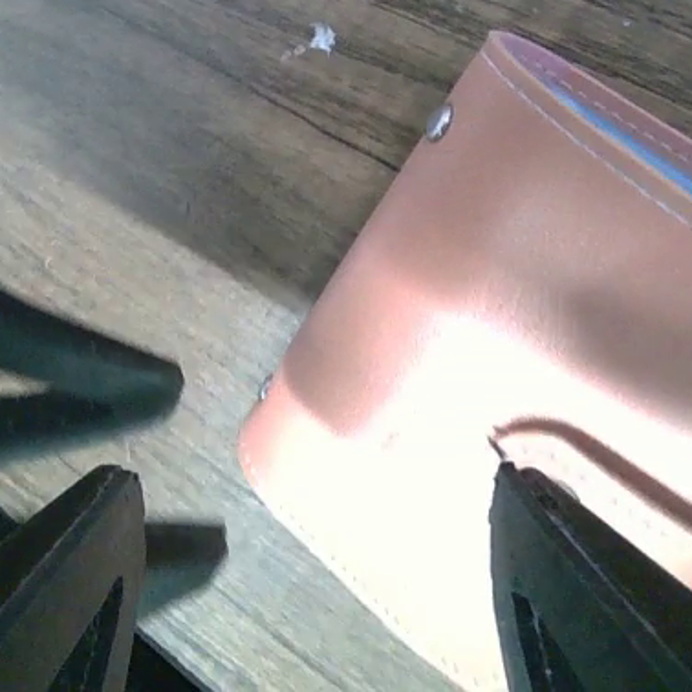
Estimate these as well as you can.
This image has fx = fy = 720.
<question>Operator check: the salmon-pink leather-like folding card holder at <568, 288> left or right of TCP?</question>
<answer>Right.</answer>
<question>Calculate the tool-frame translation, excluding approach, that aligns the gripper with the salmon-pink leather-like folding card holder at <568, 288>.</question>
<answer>3.8 cm right and 2.1 cm up.</answer>
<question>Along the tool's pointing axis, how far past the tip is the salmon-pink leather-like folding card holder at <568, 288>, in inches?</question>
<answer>1 inch.</answer>
